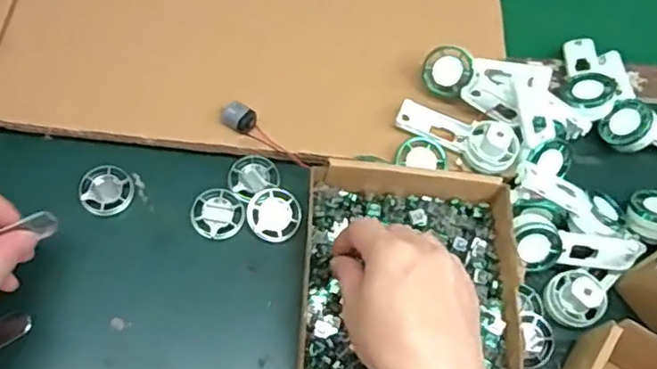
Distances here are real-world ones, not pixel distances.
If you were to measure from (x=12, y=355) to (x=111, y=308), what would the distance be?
0.071 metres

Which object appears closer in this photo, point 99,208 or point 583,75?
point 99,208

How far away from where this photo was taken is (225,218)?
45.4 centimetres

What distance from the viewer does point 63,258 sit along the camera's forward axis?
43.2cm

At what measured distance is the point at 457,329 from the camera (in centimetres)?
33.4

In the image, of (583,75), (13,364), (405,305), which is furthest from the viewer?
(583,75)

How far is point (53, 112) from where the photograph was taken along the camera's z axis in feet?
1.600

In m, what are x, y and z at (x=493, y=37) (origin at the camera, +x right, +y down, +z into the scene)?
(0.143, -0.128, 0.561)

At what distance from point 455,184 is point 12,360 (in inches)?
13.28

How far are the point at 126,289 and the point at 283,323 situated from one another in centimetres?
11.6

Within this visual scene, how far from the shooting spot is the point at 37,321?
408mm

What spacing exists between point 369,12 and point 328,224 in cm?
23.3

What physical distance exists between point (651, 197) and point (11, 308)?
48.1 cm

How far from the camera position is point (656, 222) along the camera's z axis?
48.3cm

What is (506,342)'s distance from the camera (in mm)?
412

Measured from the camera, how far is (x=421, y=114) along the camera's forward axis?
0.498 metres

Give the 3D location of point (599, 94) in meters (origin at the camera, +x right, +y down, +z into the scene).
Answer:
(0.217, -0.072, 0.519)

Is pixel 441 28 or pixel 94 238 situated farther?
pixel 441 28

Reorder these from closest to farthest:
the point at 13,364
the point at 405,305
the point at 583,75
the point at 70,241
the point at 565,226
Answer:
the point at 405,305
the point at 13,364
the point at 70,241
the point at 565,226
the point at 583,75

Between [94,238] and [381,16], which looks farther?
[381,16]

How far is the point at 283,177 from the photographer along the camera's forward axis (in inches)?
18.82

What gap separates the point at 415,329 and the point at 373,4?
356mm

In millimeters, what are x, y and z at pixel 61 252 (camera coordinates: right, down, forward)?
(-196, 50, 433)
